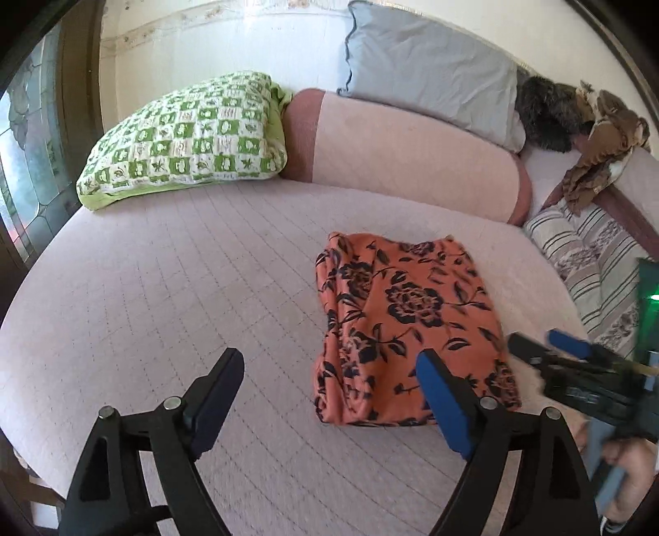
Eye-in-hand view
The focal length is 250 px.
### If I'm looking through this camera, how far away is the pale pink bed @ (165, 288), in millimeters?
About 307 mm.

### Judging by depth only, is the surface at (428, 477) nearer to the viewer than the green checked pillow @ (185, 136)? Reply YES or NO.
YES.

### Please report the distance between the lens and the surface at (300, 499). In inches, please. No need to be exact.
About 7 in.

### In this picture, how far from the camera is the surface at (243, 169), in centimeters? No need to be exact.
About 49 cm.

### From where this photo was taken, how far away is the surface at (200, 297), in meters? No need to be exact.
About 0.31 m.

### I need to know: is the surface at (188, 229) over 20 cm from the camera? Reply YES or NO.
YES.

